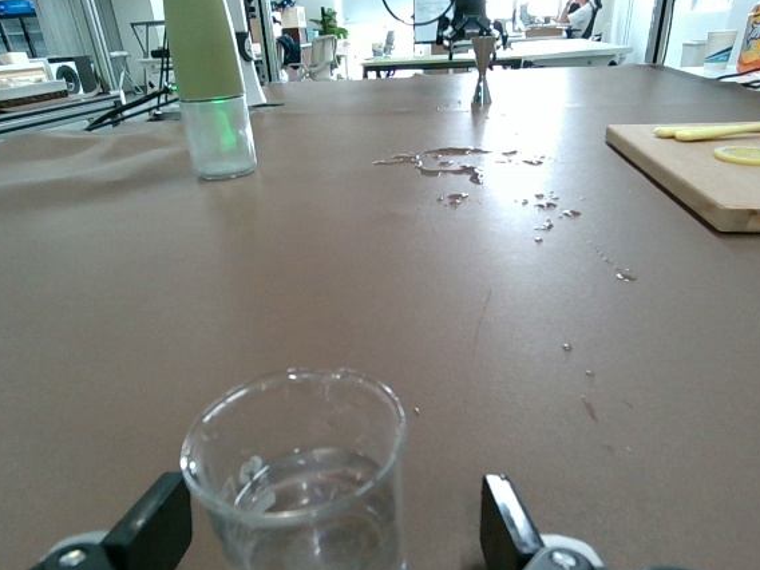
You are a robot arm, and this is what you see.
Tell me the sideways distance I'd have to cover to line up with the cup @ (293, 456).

From here, 0.018 metres left.

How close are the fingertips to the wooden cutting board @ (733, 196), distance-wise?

Estimated at 0.356 metres.

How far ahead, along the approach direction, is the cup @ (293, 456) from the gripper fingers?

About 0.019 metres, forward only.

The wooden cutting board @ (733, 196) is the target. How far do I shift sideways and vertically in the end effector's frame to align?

Move the gripper 0.266 metres right and 0.108 metres up.

